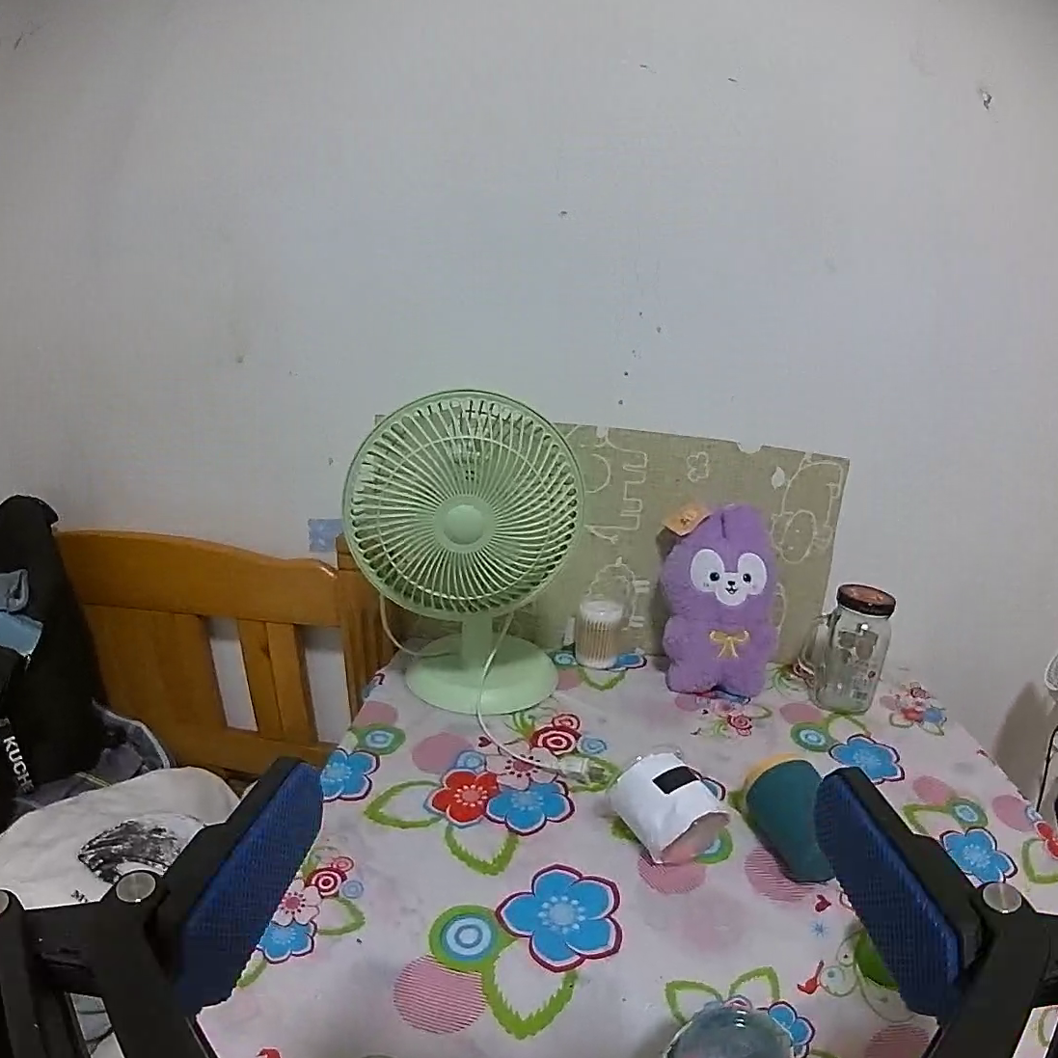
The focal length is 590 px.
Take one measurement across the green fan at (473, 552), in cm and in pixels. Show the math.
True span ≈ 20.0 cm
Edge pixels: (352, 552), (568, 552)
Span in pixels = 568 - 352 = 216 px
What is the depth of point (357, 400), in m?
0.67
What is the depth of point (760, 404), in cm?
66.8
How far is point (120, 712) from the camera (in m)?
0.77
